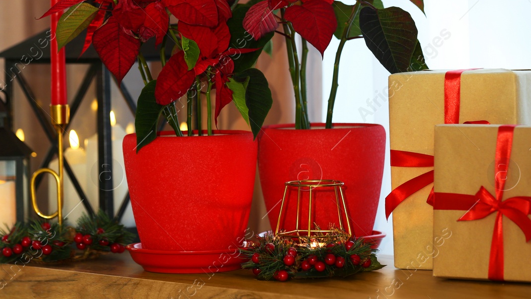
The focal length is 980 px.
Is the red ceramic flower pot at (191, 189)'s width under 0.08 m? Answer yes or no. No.
